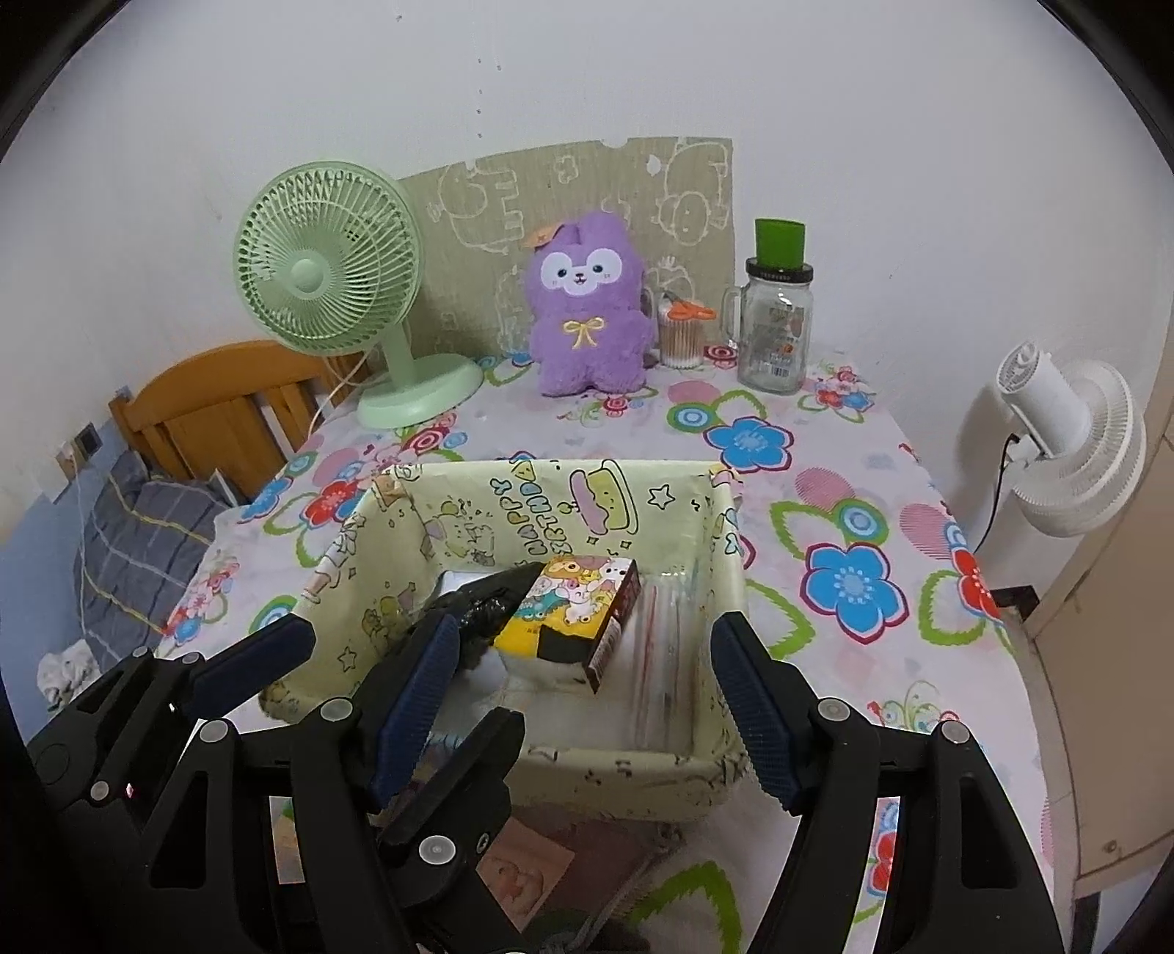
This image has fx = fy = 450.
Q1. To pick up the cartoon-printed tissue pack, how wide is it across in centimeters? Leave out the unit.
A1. 5.0

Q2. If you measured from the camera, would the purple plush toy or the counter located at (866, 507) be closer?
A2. counter

